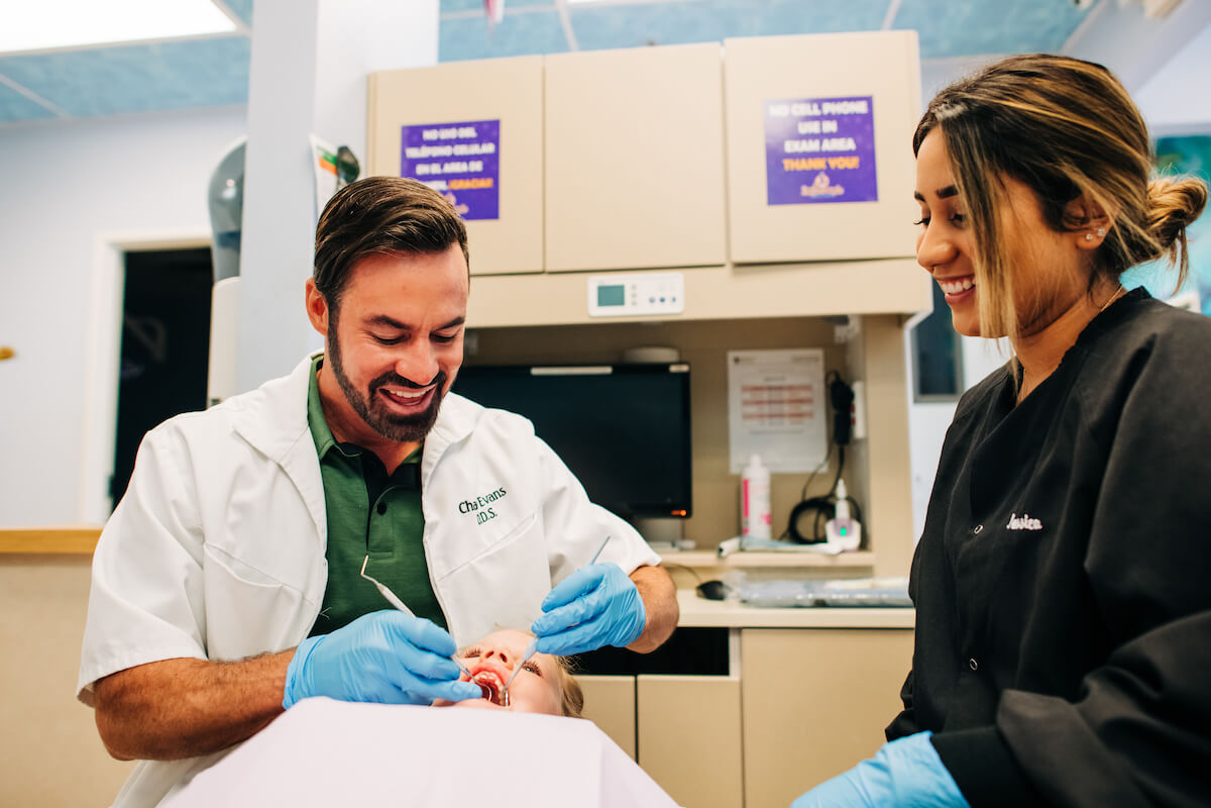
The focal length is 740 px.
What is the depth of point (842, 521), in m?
1.92
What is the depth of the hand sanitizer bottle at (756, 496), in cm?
197.9
